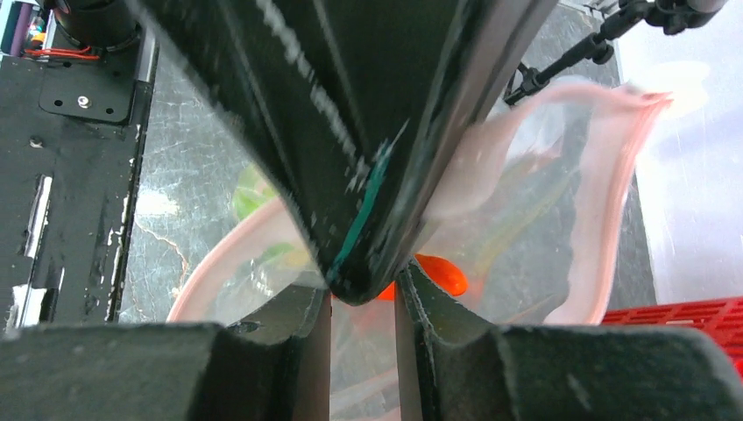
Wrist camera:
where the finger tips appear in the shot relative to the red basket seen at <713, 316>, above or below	Above
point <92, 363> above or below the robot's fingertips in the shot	Below
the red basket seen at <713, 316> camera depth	14 inches
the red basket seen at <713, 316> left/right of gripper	Right
